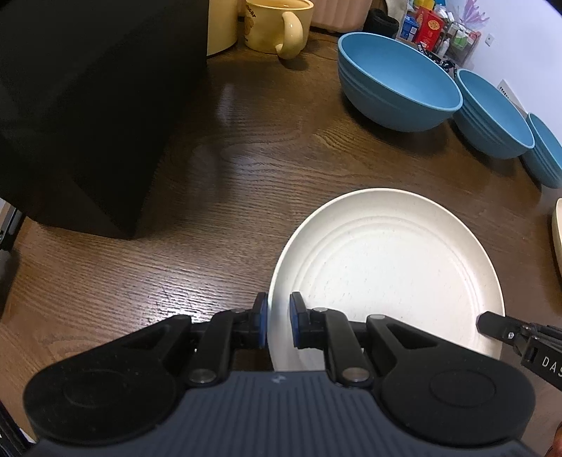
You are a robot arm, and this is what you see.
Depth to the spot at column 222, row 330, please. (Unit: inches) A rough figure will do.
3

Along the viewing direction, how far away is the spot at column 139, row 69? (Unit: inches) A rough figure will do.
5

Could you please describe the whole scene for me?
A dark wooden table holds a pale round plate, with a black gripper in front of it at the bottom of the view. Blue bowls stand toward the upper right, and yellow cups are near the top. A large black object with flat sides fills the upper left, and some small colourful items are in the background at the top right.

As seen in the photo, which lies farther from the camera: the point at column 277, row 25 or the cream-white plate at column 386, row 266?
point at column 277, row 25

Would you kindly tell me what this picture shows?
It shows a black gripper near a cream-coloured plate on a wooden table, with blue bowls, yellow cups and a large black object around it.

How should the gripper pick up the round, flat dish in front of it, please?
Gently, by the rim, keeping it level.

